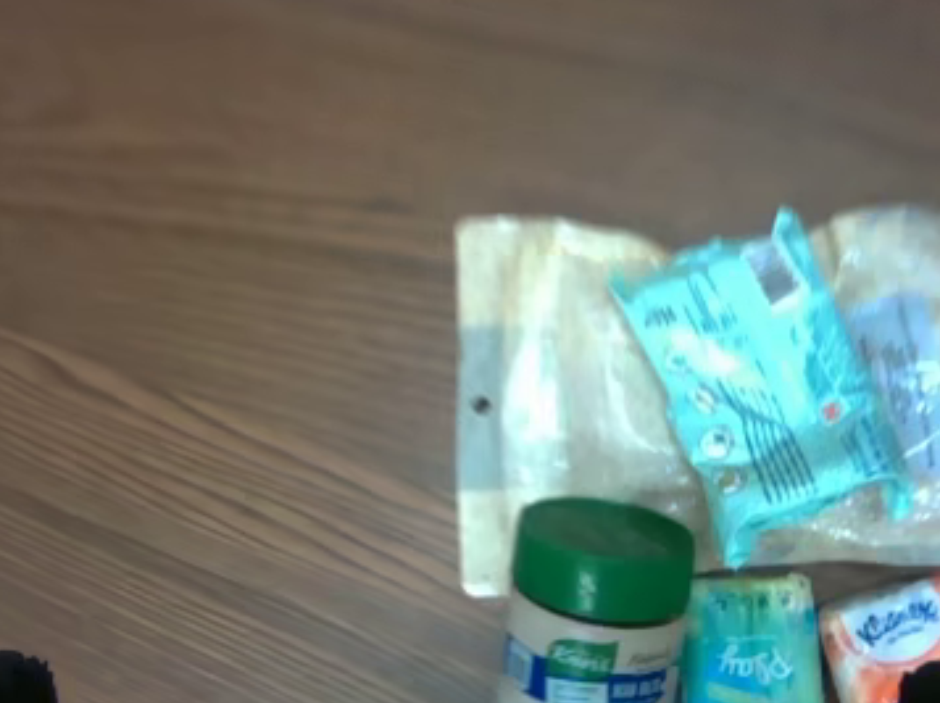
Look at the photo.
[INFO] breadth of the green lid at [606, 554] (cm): 6.1
